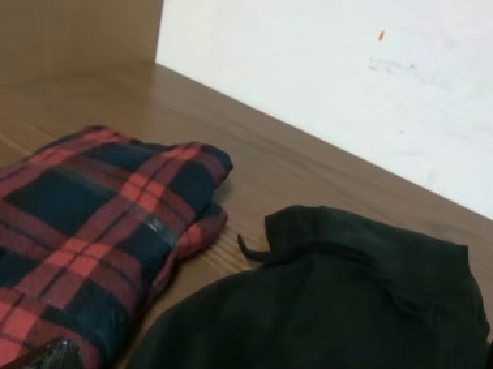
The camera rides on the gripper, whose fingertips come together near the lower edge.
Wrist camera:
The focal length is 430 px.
Distance from the fingertips to the black garment at <337, 325>: 18.0 cm.
